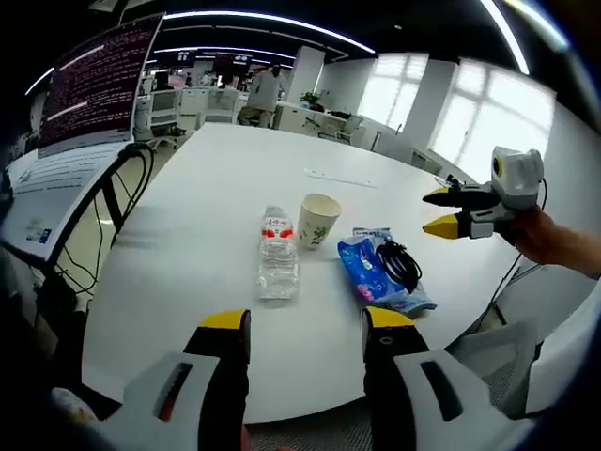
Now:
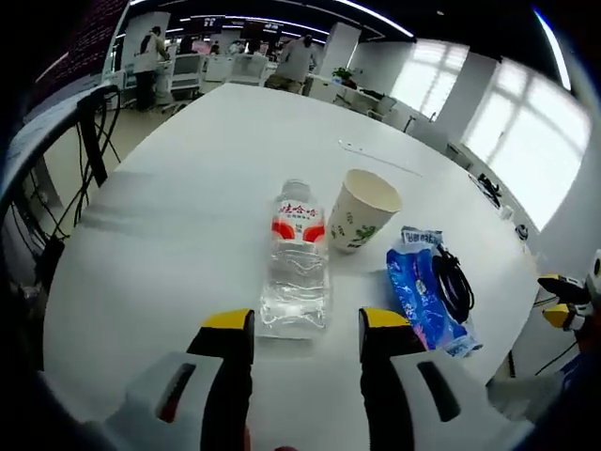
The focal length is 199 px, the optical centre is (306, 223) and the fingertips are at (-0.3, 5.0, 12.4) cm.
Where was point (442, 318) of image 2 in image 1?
[386, 283]
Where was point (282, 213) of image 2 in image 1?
[266, 225]
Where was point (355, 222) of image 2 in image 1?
[312, 226]
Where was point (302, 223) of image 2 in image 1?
[279, 228]
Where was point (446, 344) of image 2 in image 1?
[390, 298]
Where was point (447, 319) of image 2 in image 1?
[391, 284]
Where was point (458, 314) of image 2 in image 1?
[406, 283]
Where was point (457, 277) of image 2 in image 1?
[404, 258]
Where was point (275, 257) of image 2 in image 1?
[264, 252]
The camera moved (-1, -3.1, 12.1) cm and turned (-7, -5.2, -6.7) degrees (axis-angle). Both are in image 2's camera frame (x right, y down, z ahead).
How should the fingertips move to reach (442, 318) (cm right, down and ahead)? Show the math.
Same point in image 1: (386, 283)
Lens distortion: too large to triangulate
Depth by eye ~ 16.7 cm
Right of the camera ~ 15.4 cm
Down from the camera ~ 10.7 cm
Offset = (right, down, depth) - fingertips = (15.4, 10.7, 16.7) - (-0.3, 5.0, 12.4) = (15.7, 5.7, 4.3) cm
If I closed now, would that point be between the fingertips? no
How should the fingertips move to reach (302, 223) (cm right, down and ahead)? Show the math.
Same point in image 1: (279, 228)
Lens distortion: small
Corrected for the turn = (279, 228) rotated by (7, 5.2, 6.7) degrees = (298, 202)
Parallax in y = 202 - 223 = -21 px
Pixels from centre = 202 - 223 = -21 px
Depth = (focal length * move down - pixels from centre * move ahead) / parallax = (199 * (-3.1) - (-21) * 12.1) / (-21) = (-616.9 - (-254.1)) / (-21) = -362.8 / (-21) = 17.3 cm
Right of the camera = (x - centre x) * depth / focal length = (302 - 306) * 17.3 / 199 = -0.3 cm
Down from the camera = (y - centre y) * depth / focal length = (223 - 223) * 17.3 / 199 = 0.0 cm
Offset = (right, down, depth) - fingertips = (-0.3, 0.0, 17.3) - (-0.3, 5.0, 12.4) = (0.0, -5.0, 4.9) cm
If I closed now, would that point be between the fingertips? no
